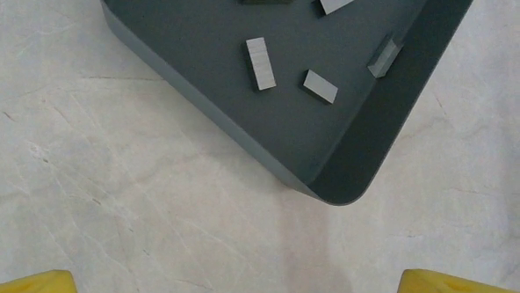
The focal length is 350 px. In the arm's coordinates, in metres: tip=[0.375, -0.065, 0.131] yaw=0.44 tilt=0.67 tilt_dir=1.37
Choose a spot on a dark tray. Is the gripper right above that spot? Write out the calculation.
Dark tray: pixel (337, 179)
Where the gripper would land: (150, 233)
Offset right in the picture: about 0.114 m
Offset up in the picture: about 0.030 m
Picture right, in the arm's axes = (cos(yaw), sin(yaw)) = (cos(0.44), sin(0.44)) = (0.905, 0.426)
Picture up, in the arm's axes = (-sin(yaw), cos(yaw)) = (-0.426, 0.905)
Move = offset right * picture right + offset up * picture up = 0.114 * (0.905, 0.426) + 0.030 * (-0.426, 0.905) = (0.090, 0.076) m
New position = tip + move = (0.375, -0.065) + (0.090, 0.076) = (0.465, 0.011) m
Distance to move = sqrt(0.090^2 + 0.076^2) = 0.118 m
Lined up (within 0.02 m)? 0.118 >= 0.02, so no
